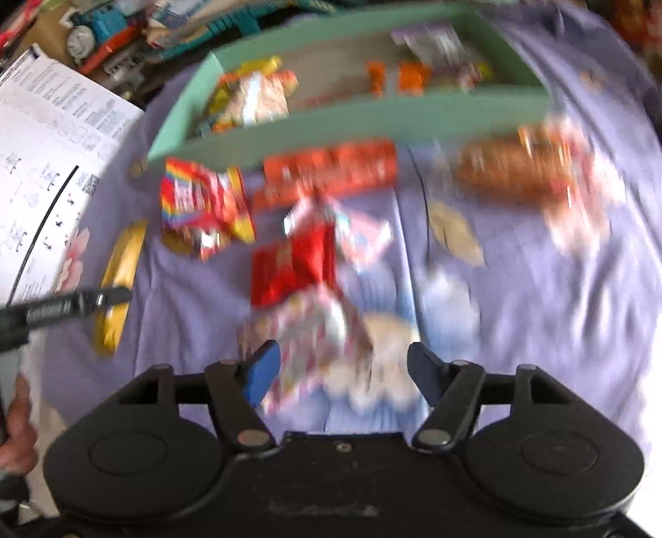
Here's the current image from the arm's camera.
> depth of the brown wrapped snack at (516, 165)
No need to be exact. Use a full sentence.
The distance between the lens and the brown wrapped snack at (516, 165) is 19cm.
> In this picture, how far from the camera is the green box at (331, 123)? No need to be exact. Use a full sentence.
The z-distance from the camera to the green box at (331, 123) is 23cm.
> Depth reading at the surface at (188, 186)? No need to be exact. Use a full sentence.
The photo places the surface at (188, 186) at a depth of 22cm.
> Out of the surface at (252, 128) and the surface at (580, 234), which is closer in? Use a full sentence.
In the depth comparison of the surface at (252, 128) and the surface at (580, 234), the closer one is the surface at (580, 234).
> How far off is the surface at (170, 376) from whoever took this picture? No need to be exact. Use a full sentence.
The camera sees the surface at (170, 376) at a depth of 8cm.
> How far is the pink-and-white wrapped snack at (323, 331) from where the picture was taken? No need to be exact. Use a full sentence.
The pink-and-white wrapped snack at (323, 331) is at a depth of 19cm.
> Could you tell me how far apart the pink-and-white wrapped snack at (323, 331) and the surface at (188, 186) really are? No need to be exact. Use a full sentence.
The segment joining the pink-and-white wrapped snack at (323, 331) and the surface at (188, 186) has a length of 16cm.
